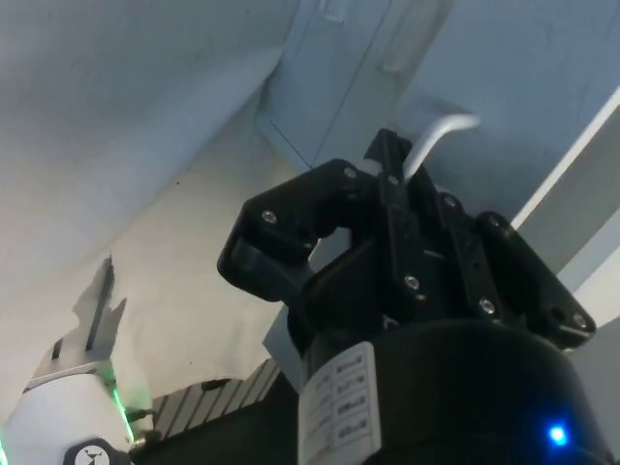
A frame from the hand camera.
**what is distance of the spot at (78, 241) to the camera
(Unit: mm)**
575 millimetres

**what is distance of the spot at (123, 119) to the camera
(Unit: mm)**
510 millimetres

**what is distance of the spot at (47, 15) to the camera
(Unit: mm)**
416 millimetres

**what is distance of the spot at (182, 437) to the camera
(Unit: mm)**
1092 millimetres

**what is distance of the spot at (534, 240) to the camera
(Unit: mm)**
388 millimetres

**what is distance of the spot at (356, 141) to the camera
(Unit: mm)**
498 millimetres

